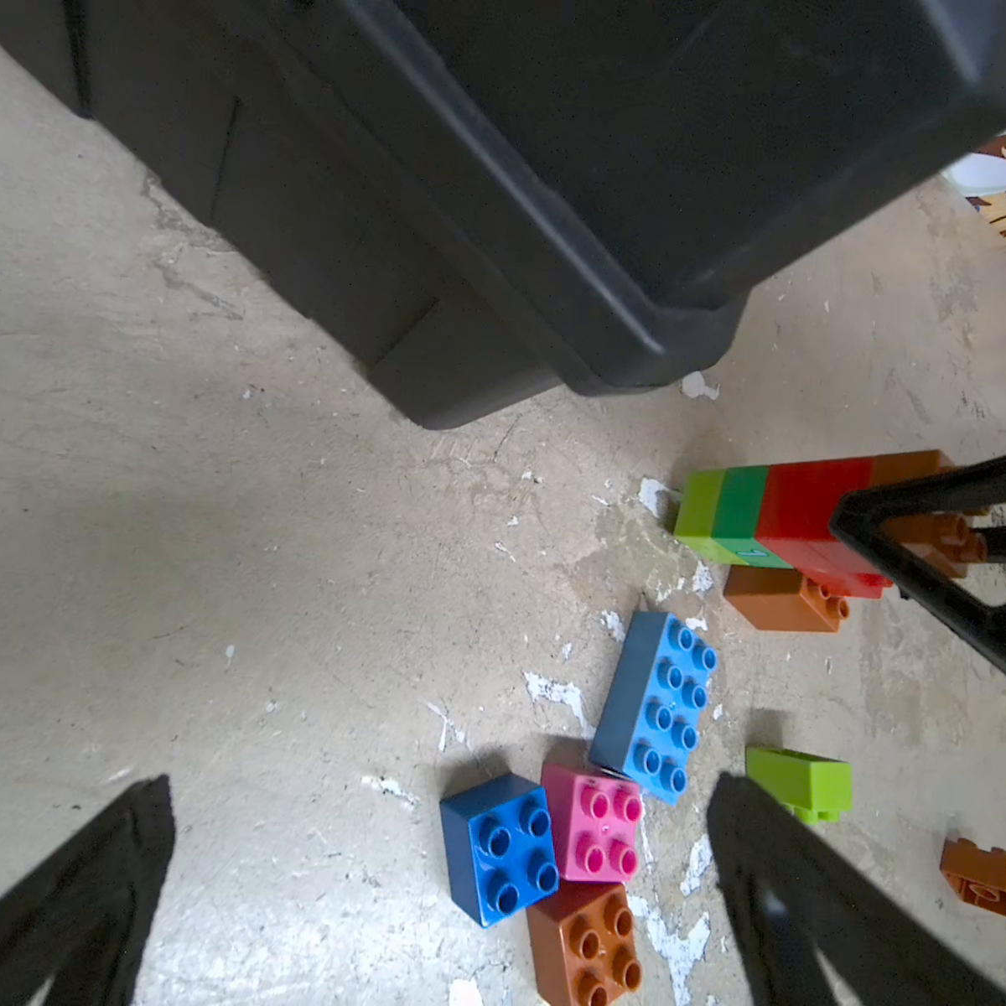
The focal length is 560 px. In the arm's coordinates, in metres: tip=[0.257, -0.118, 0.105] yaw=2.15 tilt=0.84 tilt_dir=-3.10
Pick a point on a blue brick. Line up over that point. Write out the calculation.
Blue brick: pixel (495, 819)
Where the gripper would land: (298, 731)
Error right in the picture ≈ 0.061 m
Error up in the picture ≈ -0.028 m
Picture right, in the arm's axes = (cos(yaw), sin(yaw)) = (cos(2.15), sin(2.15)) = (-0.547, 0.837)
Picture up, in the arm's axes = (-sin(yaw), cos(yaw)) = (-0.837, -0.547)
Move = error right × picture right + error up × picture up = 0.061 × (-0.547, 0.837) + (-0.028) × (-0.837, -0.547) = (-0.010, 0.066) m
Target = tip + move = (0.257, -0.118) + (-0.010, 0.066) = (0.247, -0.052) m
Distance to move = √((-0.010)² + 0.066²) = 0.067 m
Lined up before moving (within 0.02 m)? 0.067 ≥ 0.02, so no
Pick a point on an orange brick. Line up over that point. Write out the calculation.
Orange brick: pixel (580, 924)
Where the gripper would land: (298, 731)
Error right in the picture ≈ 0.094 m
Error up in the picture ≈ -0.063 m
Picture right, in the arm's axes = (cos(yaw), sin(yaw)) = (cos(2.15), sin(2.15)) = (-0.547, 0.837)
Picture up, in the arm's axes = (-sin(yaw), cos(yaw)) = (-0.837, -0.547)
Move = error right × picture right + error up × picture up = 0.094 × (-0.547, 0.837) + (-0.063) × (-0.837, -0.547) = (0.001, 0.113) m
Target = tip + move = (0.257, -0.118) + (0.001, 0.113) = (0.258, -0.005) m
Distance to move = √(0.001² + 0.113²) = 0.113 m
Lined up before moving (within 0.02 m)? 0.113 ≥ 0.02, so no
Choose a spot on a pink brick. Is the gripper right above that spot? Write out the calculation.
Pink brick: pixel (597, 808)
Where the gripper would land: (298, 731)
Error right in the picture ≈ 0.103 m
Error up in the picture ≈ -0.030 m
Picture right, in the arm's axes = (cos(yaw), sin(yaw)) = (cos(2.15), sin(2.15)) = (-0.547, 0.837)
Picture up, in the arm's axes = (-sin(yaw), cos(yaw)) = (-0.837, -0.547)
Move = error right × picture right + error up × picture up = 0.103 × (-0.547, 0.837) + (-0.030) × (-0.837, -0.547) = (-0.031, 0.103) m
Target = tip + move = (0.257, -0.118) + (-0.031, 0.103) = (0.226, -0.015) m
Distance to move = √((-0.031)² + 0.103²) = 0.108 m
Lined up (within 0.02 m)? 0.108 ≥ 0.02, so no
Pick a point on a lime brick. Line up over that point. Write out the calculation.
Lime brick: pixel (803, 780)
Where the gripper would land: (298, 731)
Error right in the picture ≈ 0.217 m
Error up in the picture ≈ -0.033 m
Picture right, in the arm's axes = (cos(yaw), sin(yaw)) = (cos(2.15), sin(2.15)) = (-0.547, 0.837)
Picture up, in the arm's axes = (-sin(yaw), cos(yaw)) = (-0.837, -0.547)
Move = error right × picture right + error up × picture up = 0.217 × (-0.547, 0.837) + (-0.033) × (-0.837, -0.547) = (-0.091, 0.200) m
Target = tip + move = (0.257, -0.118) + (-0.091, 0.200) = (0.166, 0.082) m
Distance to move = √((-0.091)² + 0.200²) = 0.220 m
Lined up before moving (within 0.02 m)? 0.220 ≥ 0.02, so no
